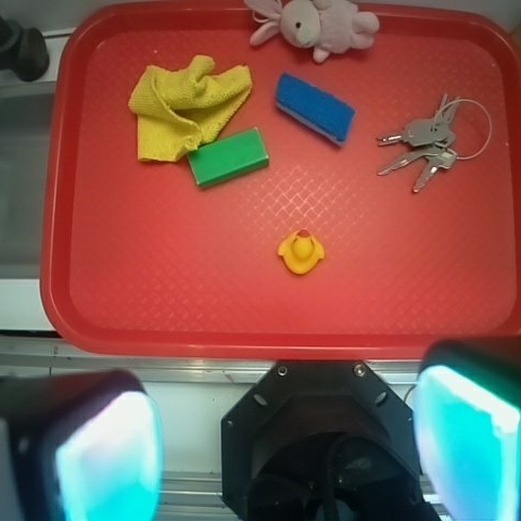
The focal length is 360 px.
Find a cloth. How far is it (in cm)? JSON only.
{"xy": [187, 105], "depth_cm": 26.3}
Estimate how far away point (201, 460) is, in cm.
27.6
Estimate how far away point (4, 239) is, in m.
0.284
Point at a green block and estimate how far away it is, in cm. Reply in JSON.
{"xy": [228, 156], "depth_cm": 27.9}
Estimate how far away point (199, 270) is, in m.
0.284
